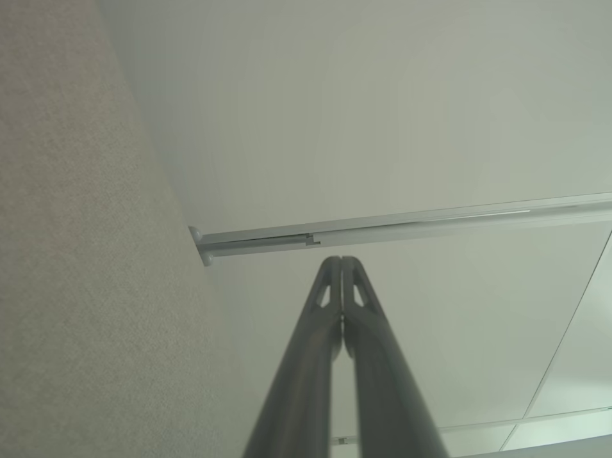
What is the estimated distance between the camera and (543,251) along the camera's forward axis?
68.1 cm

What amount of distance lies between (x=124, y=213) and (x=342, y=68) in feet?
1.28

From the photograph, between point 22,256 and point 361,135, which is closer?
point 22,256

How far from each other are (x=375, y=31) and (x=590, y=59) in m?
0.37

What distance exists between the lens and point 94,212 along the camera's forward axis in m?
0.23

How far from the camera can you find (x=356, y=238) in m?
0.66

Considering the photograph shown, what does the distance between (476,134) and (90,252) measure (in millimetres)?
586

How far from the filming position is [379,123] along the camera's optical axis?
547mm

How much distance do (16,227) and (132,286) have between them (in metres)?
0.10

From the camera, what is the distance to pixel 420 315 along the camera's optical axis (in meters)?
0.82

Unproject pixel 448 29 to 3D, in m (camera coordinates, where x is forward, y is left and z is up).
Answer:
(0.451, -0.219, 0.310)

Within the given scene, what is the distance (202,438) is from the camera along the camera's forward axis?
341 mm

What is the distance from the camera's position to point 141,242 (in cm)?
28.5

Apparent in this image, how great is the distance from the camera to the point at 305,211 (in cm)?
66.6

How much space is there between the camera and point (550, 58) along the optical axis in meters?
0.46

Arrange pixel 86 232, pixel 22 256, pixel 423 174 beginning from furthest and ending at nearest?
pixel 423 174, pixel 86 232, pixel 22 256

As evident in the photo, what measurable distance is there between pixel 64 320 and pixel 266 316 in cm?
66.5

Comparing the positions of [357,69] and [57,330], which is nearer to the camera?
[57,330]

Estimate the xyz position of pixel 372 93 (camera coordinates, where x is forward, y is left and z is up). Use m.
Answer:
(0.517, -0.111, 0.228)

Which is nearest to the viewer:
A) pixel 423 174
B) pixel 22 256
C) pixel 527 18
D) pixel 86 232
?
pixel 22 256

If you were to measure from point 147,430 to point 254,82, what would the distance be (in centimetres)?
47.2

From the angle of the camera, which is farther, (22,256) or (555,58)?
(555,58)

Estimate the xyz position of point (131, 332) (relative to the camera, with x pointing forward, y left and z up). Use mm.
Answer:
(256, 132, -79)
